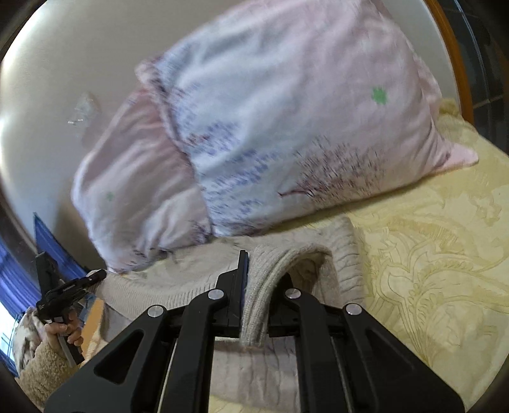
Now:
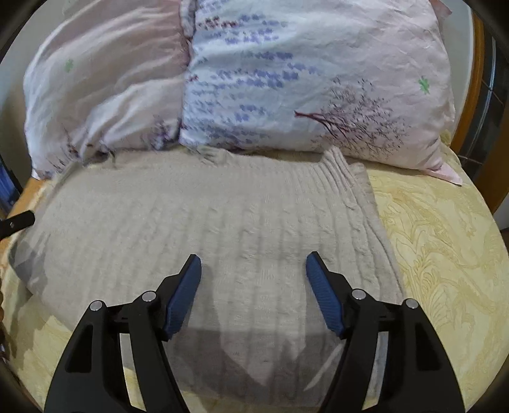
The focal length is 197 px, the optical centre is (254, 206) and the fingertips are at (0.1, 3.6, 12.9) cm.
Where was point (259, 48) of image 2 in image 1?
[231, 155]
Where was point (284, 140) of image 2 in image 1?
[284, 215]
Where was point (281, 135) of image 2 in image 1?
[279, 213]
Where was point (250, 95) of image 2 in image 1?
[243, 192]
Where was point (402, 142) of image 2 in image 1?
[384, 170]
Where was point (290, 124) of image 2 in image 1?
[280, 203]
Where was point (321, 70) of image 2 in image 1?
[280, 151]
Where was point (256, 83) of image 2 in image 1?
[242, 182]
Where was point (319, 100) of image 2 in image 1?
[291, 176]
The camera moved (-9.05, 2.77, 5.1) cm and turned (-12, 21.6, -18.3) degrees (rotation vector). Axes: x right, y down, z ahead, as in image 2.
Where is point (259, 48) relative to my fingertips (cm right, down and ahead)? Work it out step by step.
Match in image 1: (231, 155)
Lens distortion: significant, but it mostly cancels in the depth
Corrected for the turn = (231, 155) rotated by (12, -21.6, 18.3) degrees = (173, 80)
Disparity in x = 173 - 259 = -86 px
Pixels from centre = 173 - 254 = -81 px
Depth = (focal length × move right - pixels from centre × move ahead) / disparity = (197 × (-9.05) - (-81) × 5.1) / (-86) = (-1782.85 - (-413.1)) / (-86) = -1369.75 / (-86) = 15.9 cm
Right of the camera ≈ 0.6 cm
Down from the camera ≈ -16.9 cm
Offset = (right, down, depth) - fingertips = (0.6, -16.9, 15.9) - (0.1, 3.6, 12.9) = (0.5, -20.5, 3.0) cm
Between the fingers? no
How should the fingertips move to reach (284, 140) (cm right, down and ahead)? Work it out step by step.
Match in image 1: (284, 215)
Lens distortion: small
Corrected for the turn = (284, 215) rotated by (12, -21.6, 18.3) degrees = (212, 171)
Disparity in x = 212 - 284 = -72 px
Pixels from centre = 212 - 254 = -42 px
Depth = (focal length × move right - pixels from centre × move ahead) / disparity = (197 × (-9.05) - (-42) × 5.1) / (-72) = (-1782.85 - (-214.2)) / (-72) = -1568.65 / (-72) = 21.8 cm
Right of the camera ≈ 3.5 cm
Down from the camera ≈ -7.7 cm
Offset = (right, down, depth) - fingertips = (3.5, -7.7, 21.8) - (0.1, 3.6, 12.9) = (3.4, -11.3, 8.9) cm
Between the fingers? no
